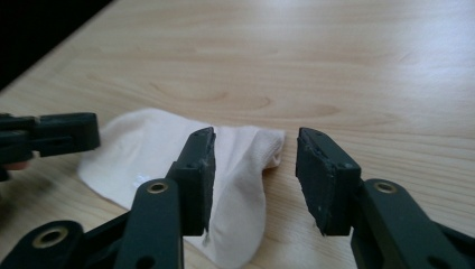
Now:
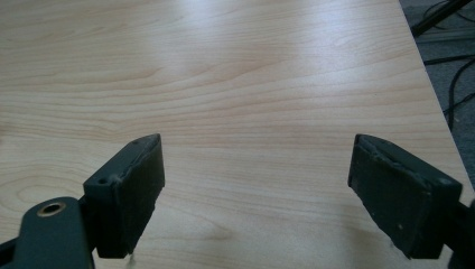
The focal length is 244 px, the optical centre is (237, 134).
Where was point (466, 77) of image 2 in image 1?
out of view
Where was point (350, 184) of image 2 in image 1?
on the gripper
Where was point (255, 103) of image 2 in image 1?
out of view
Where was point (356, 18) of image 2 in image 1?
out of view
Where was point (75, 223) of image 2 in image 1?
on the gripper
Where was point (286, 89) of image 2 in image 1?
out of view
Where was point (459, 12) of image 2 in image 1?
out of view
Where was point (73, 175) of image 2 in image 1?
out of view
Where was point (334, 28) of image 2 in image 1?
out of view
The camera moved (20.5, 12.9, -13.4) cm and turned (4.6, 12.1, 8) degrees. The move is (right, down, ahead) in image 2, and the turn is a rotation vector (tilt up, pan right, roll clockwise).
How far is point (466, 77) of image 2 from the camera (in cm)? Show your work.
In image 1: out of view, so can't triangulate
Depth by eye ≈ 101.9 cm
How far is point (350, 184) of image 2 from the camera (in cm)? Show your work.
In image 1: it moves with the camera, so can't triangulate
Depth by eye ≈ 10.6 cm
